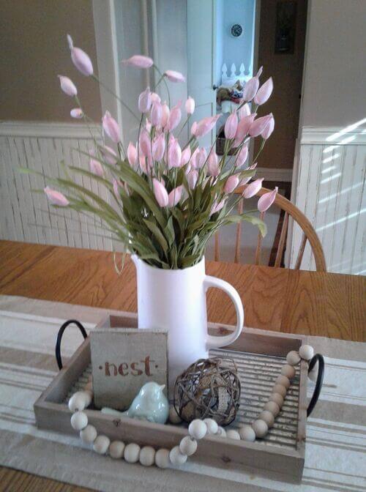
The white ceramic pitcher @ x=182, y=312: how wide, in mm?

162 mm

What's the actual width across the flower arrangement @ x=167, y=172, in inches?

14.0 in

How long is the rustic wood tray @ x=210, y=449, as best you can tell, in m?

0.421 m

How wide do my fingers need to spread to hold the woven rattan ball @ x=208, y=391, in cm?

10.6 cm

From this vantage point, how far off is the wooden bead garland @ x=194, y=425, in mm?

969 mm

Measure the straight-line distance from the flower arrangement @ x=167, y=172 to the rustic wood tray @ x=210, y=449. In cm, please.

41.9 cm

